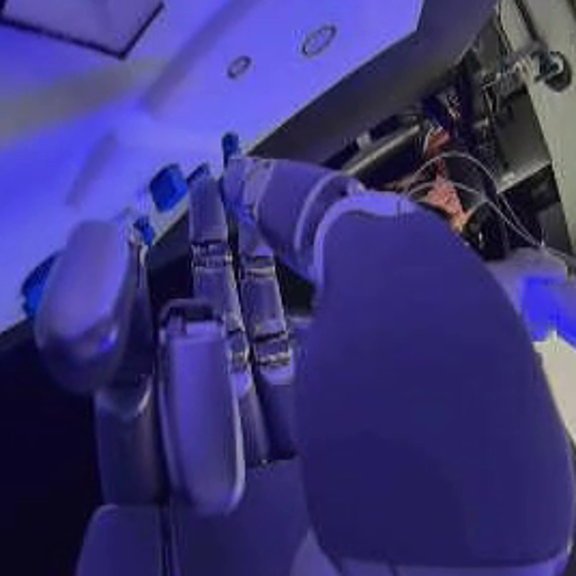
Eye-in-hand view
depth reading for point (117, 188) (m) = 0.163
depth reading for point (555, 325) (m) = 0.316
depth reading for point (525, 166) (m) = 1.006
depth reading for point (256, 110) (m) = 0.196
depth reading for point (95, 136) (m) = 0.110
